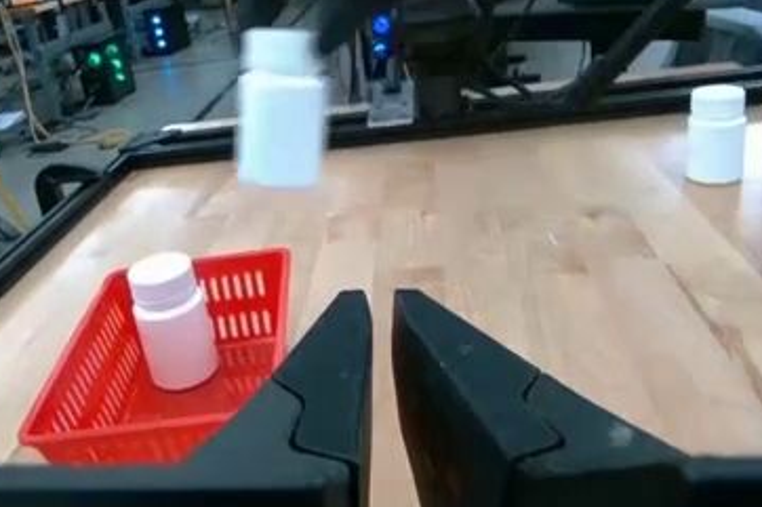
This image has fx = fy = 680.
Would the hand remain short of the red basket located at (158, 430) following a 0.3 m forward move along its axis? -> no
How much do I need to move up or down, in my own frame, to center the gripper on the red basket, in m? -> down 0.130 m
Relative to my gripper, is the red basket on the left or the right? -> left
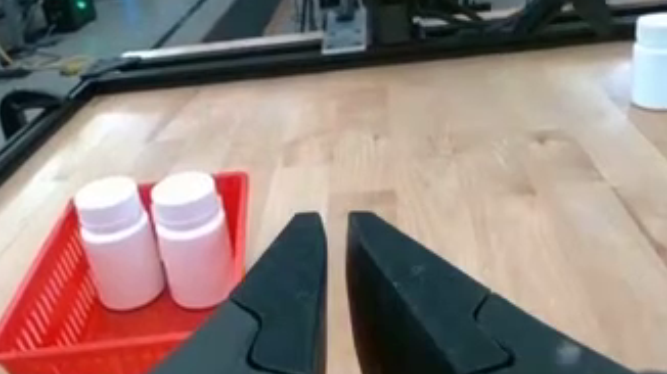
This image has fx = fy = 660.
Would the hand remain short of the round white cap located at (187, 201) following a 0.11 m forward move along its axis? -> yes
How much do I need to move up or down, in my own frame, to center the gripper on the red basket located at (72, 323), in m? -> down 0.174 m
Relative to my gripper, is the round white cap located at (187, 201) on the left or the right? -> left
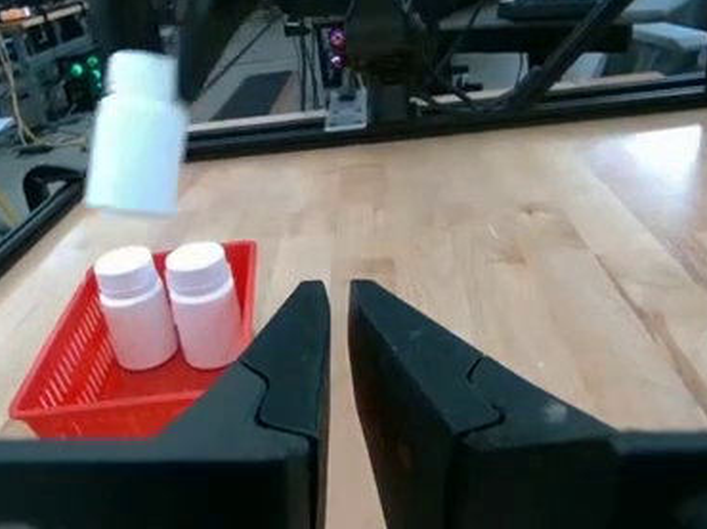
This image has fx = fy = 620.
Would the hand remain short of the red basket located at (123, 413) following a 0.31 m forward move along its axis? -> no
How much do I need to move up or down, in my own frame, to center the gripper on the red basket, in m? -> down 0.132 m
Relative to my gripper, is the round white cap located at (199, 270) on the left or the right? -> left
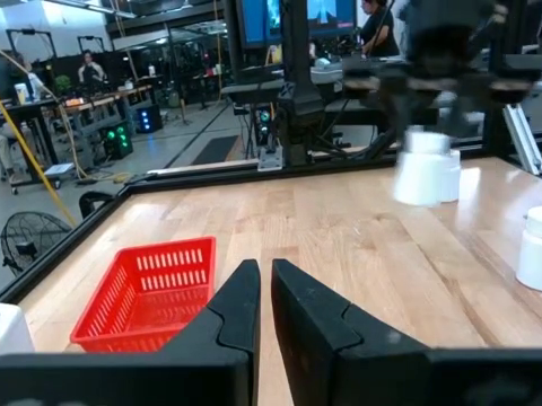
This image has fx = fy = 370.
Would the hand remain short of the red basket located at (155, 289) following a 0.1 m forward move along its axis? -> yes
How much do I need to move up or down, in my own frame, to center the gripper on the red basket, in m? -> down 0.174 m
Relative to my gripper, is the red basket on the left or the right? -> left
